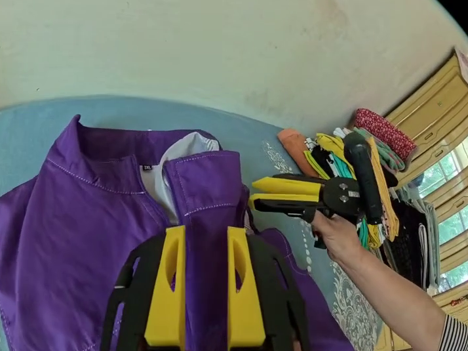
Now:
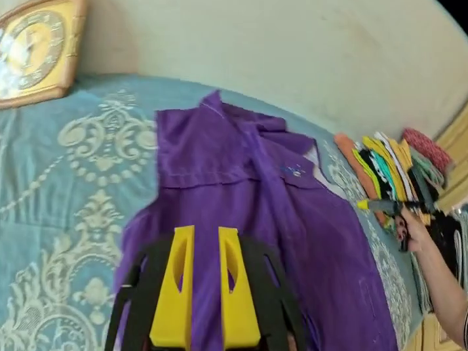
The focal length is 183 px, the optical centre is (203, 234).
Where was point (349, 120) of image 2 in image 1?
[295, 108]
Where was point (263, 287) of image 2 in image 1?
on the gripper
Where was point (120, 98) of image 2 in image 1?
out of view
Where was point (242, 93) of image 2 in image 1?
[142, 95]
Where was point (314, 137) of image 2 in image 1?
[252, 144]
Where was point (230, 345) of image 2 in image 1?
on the gripper
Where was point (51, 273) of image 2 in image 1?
out of view
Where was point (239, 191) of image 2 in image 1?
out of view
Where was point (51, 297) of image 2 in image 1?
out of view
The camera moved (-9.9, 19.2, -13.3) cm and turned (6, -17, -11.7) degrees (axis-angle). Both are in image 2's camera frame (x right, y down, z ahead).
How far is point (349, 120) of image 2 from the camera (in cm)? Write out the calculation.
Same point in image 1: (295, 108)
Lens distortion: too large to triangulate
Estimated depth ≈ 54.4 cm
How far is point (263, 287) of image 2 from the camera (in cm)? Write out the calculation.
Same point in image 1: it moves with the camera, so can't triangulate
Estimated depth ≈ 8.0 cm
